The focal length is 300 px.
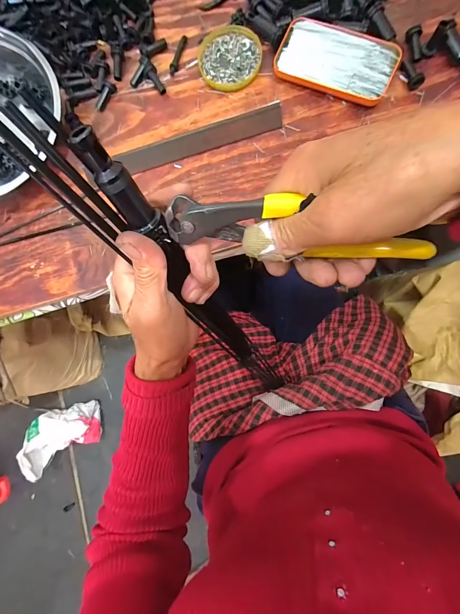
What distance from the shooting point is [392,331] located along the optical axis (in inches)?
18.96

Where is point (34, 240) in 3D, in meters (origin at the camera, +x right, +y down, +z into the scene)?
(-0.273, -0.093, 0.423)

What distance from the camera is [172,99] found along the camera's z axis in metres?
0.422

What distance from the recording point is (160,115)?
42.2 cm

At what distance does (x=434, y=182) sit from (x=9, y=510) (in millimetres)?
1604

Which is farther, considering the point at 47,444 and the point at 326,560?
the point at 47,444

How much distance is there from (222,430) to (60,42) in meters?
0.612

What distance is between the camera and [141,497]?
0.288m

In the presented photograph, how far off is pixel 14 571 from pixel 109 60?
165.2cm

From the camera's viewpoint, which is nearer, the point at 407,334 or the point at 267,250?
the point at 267,250

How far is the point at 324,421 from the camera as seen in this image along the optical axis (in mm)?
411

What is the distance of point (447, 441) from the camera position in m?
0.625

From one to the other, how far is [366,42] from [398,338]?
40.0 cm

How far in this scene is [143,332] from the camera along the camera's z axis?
218 mm

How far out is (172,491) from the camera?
0.302 metres

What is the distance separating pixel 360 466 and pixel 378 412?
13.3cm

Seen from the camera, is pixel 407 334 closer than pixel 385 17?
No

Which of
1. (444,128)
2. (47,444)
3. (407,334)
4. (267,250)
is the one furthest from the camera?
(47,444)

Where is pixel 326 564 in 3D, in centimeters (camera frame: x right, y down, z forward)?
(6.2, 16.7, 19.7)

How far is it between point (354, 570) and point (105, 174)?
0.897 feet

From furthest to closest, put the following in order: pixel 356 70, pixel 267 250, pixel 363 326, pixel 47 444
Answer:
pixel 47 444, pixel 363 326, pixel 356 70, pixel 267 250

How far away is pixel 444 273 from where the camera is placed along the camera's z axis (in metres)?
0.554

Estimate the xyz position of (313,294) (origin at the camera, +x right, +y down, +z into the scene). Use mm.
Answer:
(165, -24, 603)
